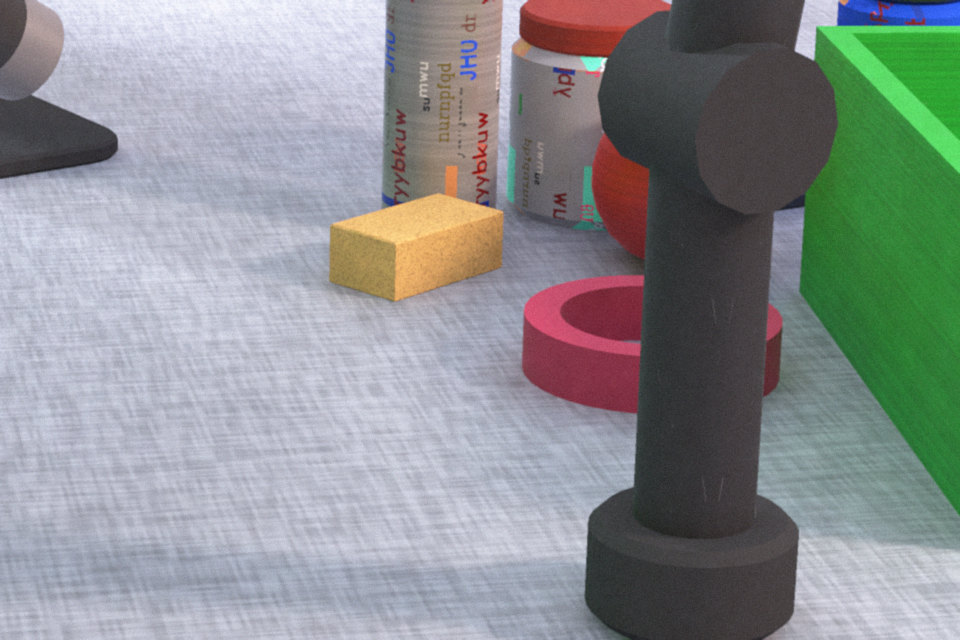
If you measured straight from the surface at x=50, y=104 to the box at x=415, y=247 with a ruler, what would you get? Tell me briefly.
It's about 33 cm.
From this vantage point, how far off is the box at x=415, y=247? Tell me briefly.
140 cm or so.
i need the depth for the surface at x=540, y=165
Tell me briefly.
Looks like 151 cm.
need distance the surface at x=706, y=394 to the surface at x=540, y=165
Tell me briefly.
~47 cm
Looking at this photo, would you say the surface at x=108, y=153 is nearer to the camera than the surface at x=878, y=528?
No
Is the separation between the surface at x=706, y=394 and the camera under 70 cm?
No
